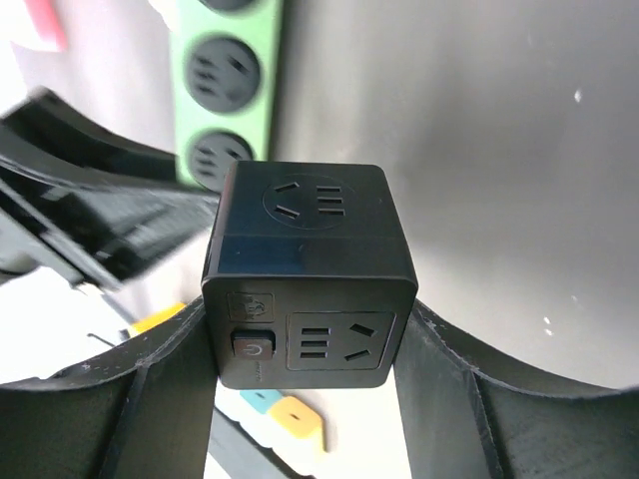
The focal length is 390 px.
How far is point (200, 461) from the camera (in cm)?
10.6
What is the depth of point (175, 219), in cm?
22.0
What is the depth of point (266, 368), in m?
0.13
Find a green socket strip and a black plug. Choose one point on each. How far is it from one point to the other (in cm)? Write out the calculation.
Green socket strip: at (225, 40), depth ≈ 17.1 cm
Black plug: at (310, 281), depth ≈ 10.2 cm
Offset across the image ≈ 10.7 cm
Depth offset = 17.1 − 10.2 = 6.9 cm
Total distance = √(offset across the image² + depth offset²) = √(10.7² + 6.9²) = 12.7 cm
